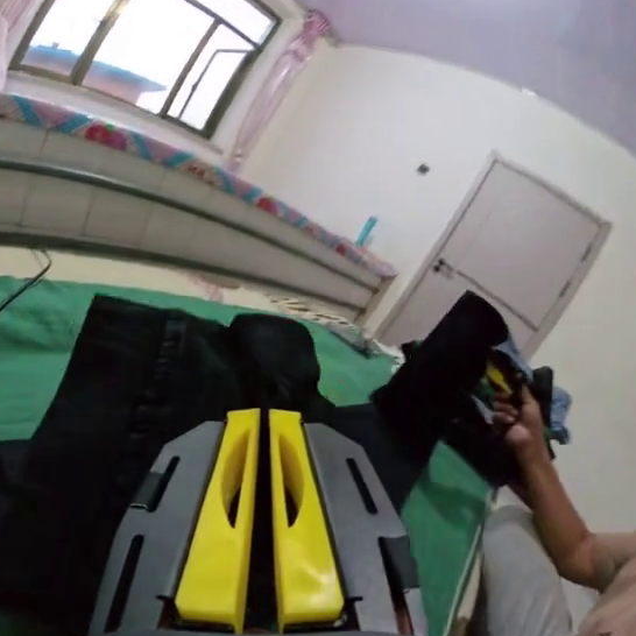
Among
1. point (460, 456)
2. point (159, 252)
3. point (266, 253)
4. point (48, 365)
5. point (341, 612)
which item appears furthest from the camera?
point (266, 253)

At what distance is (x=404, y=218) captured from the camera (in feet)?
8.868

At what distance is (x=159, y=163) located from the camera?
987mm

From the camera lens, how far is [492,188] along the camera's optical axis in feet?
7.758

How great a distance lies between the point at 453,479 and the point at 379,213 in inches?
98.88

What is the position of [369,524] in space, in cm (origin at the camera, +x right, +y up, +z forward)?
(1.4, -4.9, 7.0)

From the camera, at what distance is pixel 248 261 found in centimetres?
154.4

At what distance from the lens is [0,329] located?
0.928ft

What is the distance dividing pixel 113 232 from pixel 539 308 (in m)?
2.592

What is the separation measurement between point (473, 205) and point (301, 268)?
154.7 centimetres

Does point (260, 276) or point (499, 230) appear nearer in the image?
point (260, 276)

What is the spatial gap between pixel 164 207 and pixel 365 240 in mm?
1941

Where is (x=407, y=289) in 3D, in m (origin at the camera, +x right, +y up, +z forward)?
(0.702, 0.244, 2.626)

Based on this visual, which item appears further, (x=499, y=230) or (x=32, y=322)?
(x=499, y=230)

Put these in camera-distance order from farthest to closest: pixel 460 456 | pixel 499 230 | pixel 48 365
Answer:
pixel 499 230 > pixel 460 456 > pixel 48 365

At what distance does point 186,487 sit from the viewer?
0.073 meters

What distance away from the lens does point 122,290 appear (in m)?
0.529

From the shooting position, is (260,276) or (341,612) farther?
(260,276)

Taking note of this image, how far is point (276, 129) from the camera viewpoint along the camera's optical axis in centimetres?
321.2

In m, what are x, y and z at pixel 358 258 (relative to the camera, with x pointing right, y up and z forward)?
(0.268, 0.404, 2.232)

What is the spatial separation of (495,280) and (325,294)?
4.238 feet

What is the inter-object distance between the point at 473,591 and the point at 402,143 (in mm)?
3115

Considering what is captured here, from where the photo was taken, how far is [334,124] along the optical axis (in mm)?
3036
